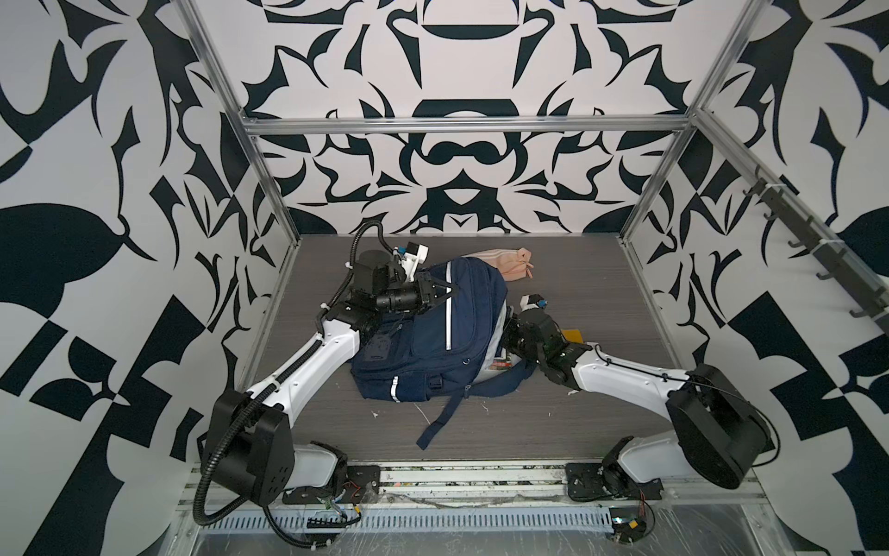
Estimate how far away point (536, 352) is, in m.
0.69
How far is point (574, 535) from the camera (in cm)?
70.0
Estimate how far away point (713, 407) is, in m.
0.50
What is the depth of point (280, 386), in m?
0.46
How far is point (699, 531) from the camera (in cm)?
70.3
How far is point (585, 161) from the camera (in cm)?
107.0
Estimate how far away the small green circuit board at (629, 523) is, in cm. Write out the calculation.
Actual size ≈ 7.2 cm
Endpoints: (611, 523), (647, 523)
Apparent size = 647 - 611 = 36 px
Focal length ≈ 350 px
Depth = focal length * actual size / apparent size = 350 * 7.2 / 36 = 70.0 cm
